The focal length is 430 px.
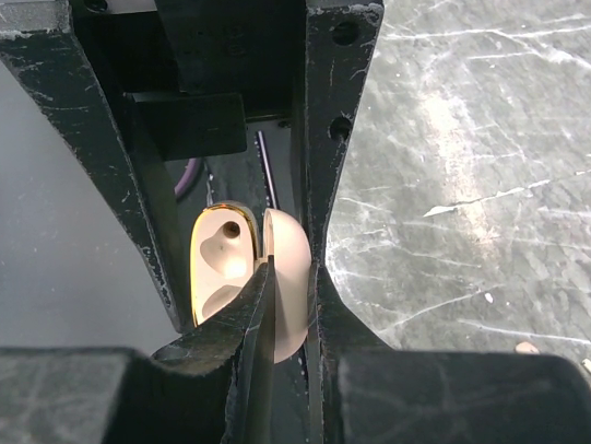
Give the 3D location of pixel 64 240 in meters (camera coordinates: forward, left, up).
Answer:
(0.510, 0.271, -0.021)

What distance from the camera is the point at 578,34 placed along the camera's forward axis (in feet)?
1.273

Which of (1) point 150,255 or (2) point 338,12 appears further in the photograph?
(1) point 150,255

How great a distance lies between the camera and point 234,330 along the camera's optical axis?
3.47 inches

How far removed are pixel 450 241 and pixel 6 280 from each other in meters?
0.512

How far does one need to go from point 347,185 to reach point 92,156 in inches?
12.18

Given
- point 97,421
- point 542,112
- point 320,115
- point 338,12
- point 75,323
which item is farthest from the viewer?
point 75,323

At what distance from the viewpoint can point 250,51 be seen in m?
0.139

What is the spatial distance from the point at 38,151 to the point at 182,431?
608mm

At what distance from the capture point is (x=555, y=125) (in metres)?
0.376

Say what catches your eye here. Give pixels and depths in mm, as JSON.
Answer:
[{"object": "table", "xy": [541, 235], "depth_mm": 358}]

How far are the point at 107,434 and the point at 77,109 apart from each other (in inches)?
4.46

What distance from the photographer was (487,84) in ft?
1.323

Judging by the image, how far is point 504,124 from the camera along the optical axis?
1.278 ft

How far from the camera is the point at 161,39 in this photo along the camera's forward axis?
14.4 centimetres

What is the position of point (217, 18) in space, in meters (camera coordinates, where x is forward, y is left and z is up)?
(0.124, 0.022, 0.059)

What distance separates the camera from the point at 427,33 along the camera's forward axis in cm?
43.5

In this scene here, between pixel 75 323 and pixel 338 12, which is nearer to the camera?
pixel 338 12
